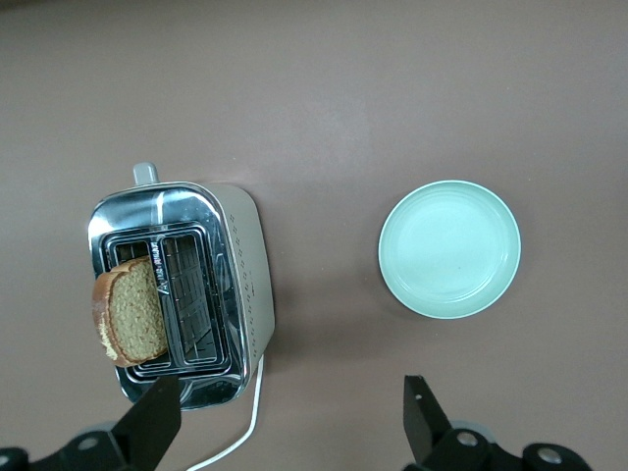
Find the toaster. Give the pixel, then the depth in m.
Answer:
(240, 285), 0.412 m

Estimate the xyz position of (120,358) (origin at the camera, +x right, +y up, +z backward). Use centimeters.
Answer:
(-19.3, -11.7, -37.0)

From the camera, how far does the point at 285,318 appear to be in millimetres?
585

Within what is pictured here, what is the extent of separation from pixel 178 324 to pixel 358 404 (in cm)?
33.2

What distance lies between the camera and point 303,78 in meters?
0.539

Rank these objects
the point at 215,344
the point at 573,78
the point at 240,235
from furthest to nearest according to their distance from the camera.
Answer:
the point at 573,78, the point at 240,235, the point at 215,344

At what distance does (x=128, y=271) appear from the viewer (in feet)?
1.271

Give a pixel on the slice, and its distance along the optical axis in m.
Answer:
(132, 313), 0.386 m

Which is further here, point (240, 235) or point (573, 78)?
point (573, 78)

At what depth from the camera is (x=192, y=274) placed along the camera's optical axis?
42.3cm

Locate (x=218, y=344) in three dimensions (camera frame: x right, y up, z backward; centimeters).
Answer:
(-10.7, -11.3, -40.9)

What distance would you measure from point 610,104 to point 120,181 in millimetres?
712

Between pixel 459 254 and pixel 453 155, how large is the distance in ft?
0.469

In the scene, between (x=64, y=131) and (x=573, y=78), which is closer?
(x=573, y=78)

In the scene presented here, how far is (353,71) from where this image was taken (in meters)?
0.534

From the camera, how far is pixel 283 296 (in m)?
0.581

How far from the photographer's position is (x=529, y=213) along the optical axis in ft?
1.789

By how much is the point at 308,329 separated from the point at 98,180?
0.393 meters

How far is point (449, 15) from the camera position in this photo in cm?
51.7
